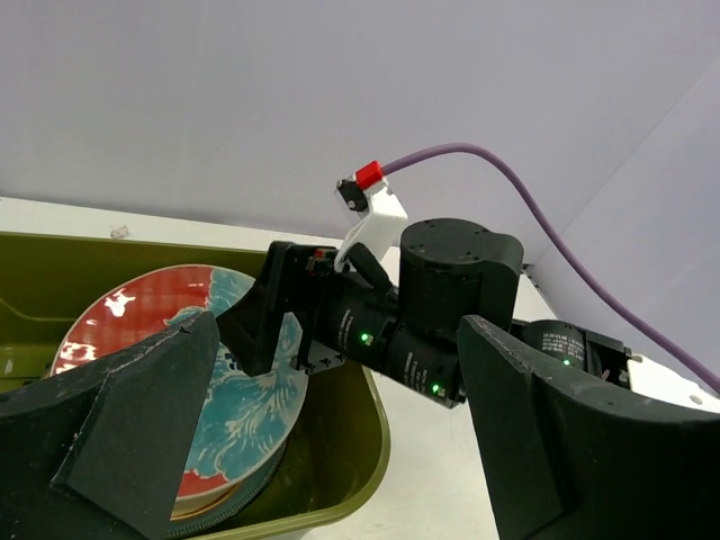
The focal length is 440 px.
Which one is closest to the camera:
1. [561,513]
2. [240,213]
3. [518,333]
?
[561,513]

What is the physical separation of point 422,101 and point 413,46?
8.7cm

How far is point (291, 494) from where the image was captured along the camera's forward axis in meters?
0.447

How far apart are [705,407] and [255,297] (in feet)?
0.944

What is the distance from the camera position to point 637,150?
0.865m

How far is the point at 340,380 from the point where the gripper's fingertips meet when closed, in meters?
0.301

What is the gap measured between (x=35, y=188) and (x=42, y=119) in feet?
0.366

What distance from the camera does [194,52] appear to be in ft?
1.799

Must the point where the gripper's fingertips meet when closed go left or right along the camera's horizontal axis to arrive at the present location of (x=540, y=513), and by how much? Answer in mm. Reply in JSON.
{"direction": "right", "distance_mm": 42}

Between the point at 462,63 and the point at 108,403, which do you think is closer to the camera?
the point at 108,403

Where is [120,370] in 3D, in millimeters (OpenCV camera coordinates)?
(-49, 20, 93)

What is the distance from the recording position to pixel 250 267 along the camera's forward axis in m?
0.481

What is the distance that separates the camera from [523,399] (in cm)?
9.2

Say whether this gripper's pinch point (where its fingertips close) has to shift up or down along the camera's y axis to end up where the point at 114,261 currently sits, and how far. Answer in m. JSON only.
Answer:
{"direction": "up", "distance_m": 0.029}

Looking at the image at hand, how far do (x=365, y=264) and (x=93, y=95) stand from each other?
0.463 metres

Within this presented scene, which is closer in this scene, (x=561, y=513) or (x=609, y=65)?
(x=561, y=513)

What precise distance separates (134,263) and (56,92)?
27.8 centimetres

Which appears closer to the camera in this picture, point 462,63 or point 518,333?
point 518,333

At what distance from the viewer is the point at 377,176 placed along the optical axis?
0.317 meters

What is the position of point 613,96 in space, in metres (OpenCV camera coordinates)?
(0.458, -0.311, 0.763)

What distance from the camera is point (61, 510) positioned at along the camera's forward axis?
0.245ft

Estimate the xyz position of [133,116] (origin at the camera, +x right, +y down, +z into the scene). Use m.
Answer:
(-0.292, -0.211, 0.585)

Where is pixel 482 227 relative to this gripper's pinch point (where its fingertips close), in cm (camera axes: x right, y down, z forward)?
(8.8, -4.6, 13.1)

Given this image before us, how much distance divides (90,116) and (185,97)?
123 millimetres

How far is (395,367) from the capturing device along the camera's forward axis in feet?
0.967

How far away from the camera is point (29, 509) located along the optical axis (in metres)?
0.069

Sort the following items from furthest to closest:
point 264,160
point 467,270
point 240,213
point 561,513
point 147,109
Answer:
point 240,213, point 264,160, point 147,109, point 467,270, point 561,513
